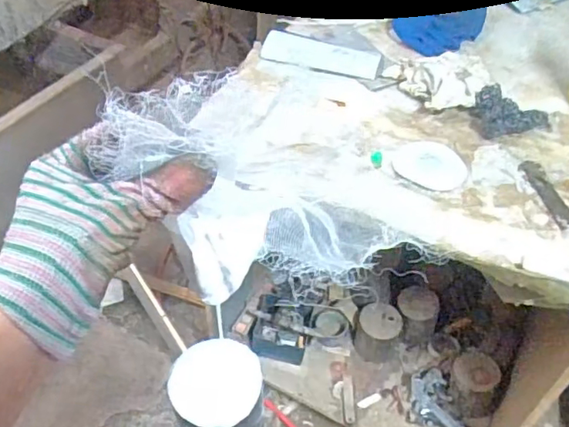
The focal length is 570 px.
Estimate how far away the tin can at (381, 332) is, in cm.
147.3
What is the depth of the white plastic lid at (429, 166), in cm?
90.7
